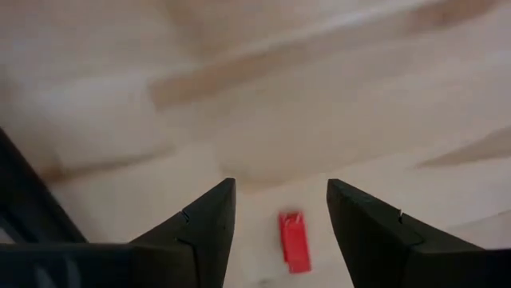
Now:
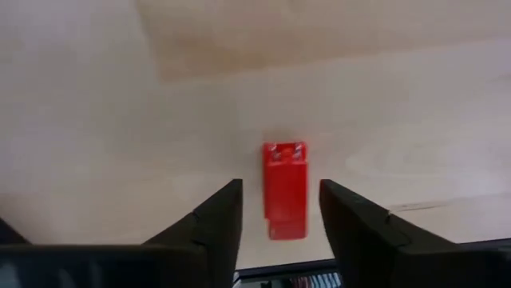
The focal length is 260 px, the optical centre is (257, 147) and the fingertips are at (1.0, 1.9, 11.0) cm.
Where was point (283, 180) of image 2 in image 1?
[292, 235]
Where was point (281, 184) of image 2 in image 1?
[291, 238]
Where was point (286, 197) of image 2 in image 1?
[295, 246]
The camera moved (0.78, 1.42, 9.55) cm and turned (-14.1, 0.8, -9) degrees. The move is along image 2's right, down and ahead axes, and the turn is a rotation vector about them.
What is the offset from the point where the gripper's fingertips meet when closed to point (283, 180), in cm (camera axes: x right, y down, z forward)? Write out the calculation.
Same point in image 1: (292, 235)
Lens distortion: small
With the camera's turn undone = (292, 235) rotated by (14.1, -0.8, 9) degrees = (278, 172)
Parallax in y = 172 - 180 = -8 px, too small to triangulate
Depth by eye ≈ 11.7 cm
Right of the camera = (x - centre x) × depth / focal length = (283 - 257) × 11.7 / 260 = 1.2 cm
Down from the camera = (y - centre y) × depth / focal length = (180 - 147) × 11.7 / 260 = 1.5 cm
From the fingertips = (right, down, depth) - fingertips = (1.2, 1.5, 11.7) - (1.0, 1.9, 11.0) = (0.2, -0.4, 0.7) cm
Between the fingers? maybe
